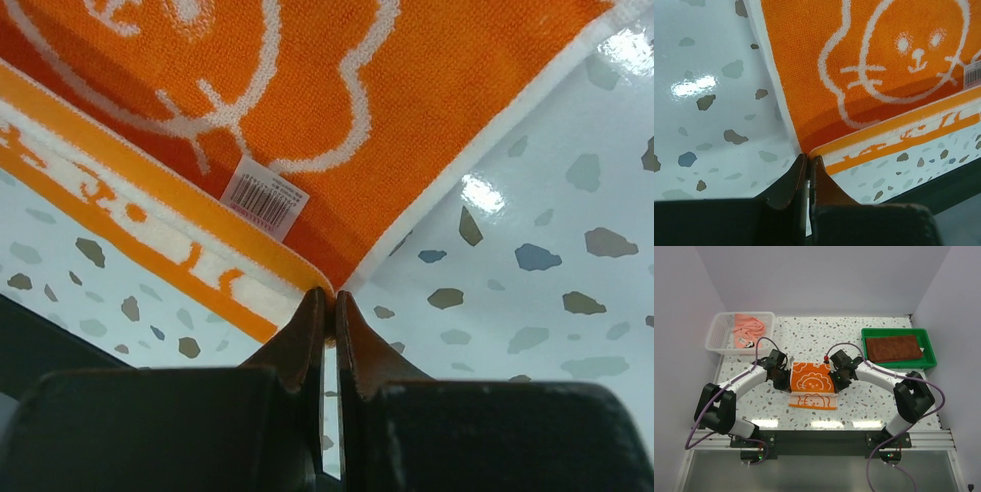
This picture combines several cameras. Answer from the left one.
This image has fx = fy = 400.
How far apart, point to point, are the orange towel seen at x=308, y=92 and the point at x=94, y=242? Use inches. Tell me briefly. The distance from the orange towel seen at x=308, y=92 to the point at x=94, y=242 is 5.8 in.
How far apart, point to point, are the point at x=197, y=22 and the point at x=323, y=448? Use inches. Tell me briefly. The distance from the point at x=197, y=22 to the point at x=323, y=448 is 10.1 in.
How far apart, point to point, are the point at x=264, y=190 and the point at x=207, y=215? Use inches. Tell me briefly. The distance from the point at x=264, y=190 to the point at x=207, y=215 is 1.0 in.
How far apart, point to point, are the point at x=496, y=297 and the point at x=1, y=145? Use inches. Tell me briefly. The distance from the point at x=496, y=297 to the point at x=1, y=145 is 9.3 in.
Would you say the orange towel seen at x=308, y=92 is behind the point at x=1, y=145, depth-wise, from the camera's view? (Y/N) N
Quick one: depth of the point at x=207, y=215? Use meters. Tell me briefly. The range from the camera to the point at x=207, y=215 is 0.149 m.
